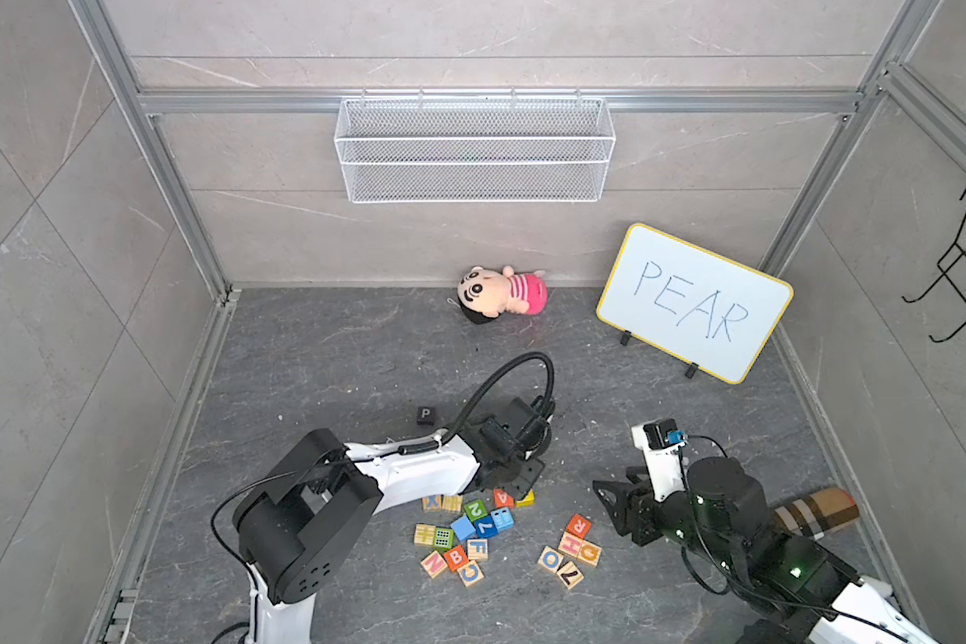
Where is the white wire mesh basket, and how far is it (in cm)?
(548, 158), 95.5 cm
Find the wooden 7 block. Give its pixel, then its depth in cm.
(570, 574), 83.7 cm
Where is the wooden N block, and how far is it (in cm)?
(435, 563), 84.9 cm
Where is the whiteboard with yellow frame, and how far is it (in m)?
(717, 313), 1.025 m
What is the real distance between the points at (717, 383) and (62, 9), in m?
1.209
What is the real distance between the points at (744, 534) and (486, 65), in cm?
75.1
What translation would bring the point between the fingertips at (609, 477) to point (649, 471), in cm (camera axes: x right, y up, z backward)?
2.5, 3.0, 9.5
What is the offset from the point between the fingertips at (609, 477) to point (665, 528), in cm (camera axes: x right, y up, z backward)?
3.9, -3.2, 10.9
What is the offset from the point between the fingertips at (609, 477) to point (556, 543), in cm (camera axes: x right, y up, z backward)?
-5.7, -12.6, -9.5
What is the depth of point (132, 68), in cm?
90.2
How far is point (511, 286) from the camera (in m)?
1.143
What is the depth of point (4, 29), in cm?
69.0
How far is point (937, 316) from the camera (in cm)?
83.8
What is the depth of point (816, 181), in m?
1.051
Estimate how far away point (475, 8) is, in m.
0.839
